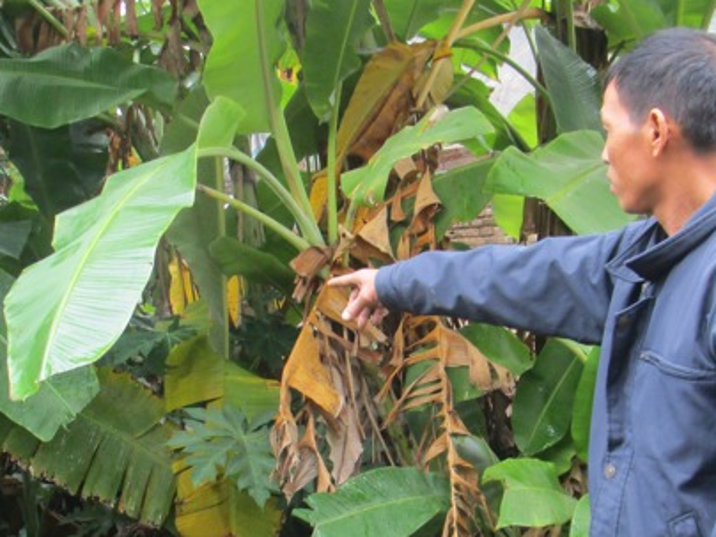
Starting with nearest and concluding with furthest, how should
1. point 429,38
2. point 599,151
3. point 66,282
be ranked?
point 66,282 < point 599,151 < point 429,38

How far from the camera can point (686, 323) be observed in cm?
173

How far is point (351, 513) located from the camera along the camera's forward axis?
3178 mm

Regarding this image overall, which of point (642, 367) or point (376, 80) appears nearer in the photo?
point (642, 367)

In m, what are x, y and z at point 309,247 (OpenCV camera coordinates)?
(-0.15, -0.06, 3.37)

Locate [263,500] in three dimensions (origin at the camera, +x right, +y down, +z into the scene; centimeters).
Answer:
(-29, 71, 333)

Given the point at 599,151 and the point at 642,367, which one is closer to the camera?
the point at 642,367

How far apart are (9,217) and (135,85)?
772 mm

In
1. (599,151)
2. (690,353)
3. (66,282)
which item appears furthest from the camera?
(599,151)

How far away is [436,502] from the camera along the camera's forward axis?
10.8ft

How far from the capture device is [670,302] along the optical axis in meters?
1.79

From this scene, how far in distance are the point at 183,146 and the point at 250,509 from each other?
4.03ft

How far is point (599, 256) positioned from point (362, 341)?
1289 millimetres

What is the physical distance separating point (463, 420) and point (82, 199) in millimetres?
1685

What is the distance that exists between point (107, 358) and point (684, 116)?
276 cm

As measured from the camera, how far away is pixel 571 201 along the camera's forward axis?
3115 mm

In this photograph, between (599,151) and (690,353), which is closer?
(690,353)

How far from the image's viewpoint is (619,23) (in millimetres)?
3718

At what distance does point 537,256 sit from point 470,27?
192 cm

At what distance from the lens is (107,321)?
2.18 meters

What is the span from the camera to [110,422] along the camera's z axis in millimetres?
3732

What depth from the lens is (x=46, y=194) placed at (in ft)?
13.9

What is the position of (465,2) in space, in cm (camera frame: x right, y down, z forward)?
(36, -87, 382)
